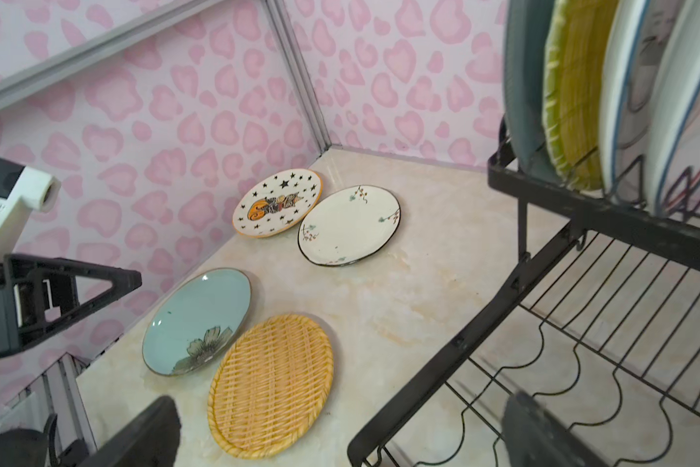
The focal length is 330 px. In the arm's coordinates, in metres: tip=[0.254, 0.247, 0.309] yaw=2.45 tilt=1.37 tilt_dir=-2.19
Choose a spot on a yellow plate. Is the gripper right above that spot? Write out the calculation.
Yellow plate: at (269, 388)
Going straight down, the gripper lands: below the picture
Gap right in the picture ≈ -0.192 m
Gap up in the picture ≈ 0.174 m
Picture right, in the arm's axes = (cos(yaw), sin(yaw)) = (cos(2.45), sin(2.45)) = (-0.770, 0.638)
Picture up, in the arm's axes = (-sin(yaw), cos(yaw)) = (-0.638, -0.770)
Move = gap right × picture right + gap up × picture up = -0.192 × (-0.770, 0.638) + 0.174 × (-0.638, -0.770) = (0.037, -0.256) m
Target = tip + move = (0.254, 0.247) + (0.037, -0.256) = (0.291, -0.009) m
Distance to move = √(0.037² + (-0.256)²) = 0.259 m
Lined up (within 0.02 m)? 0.259 ≥ 0.02, so no
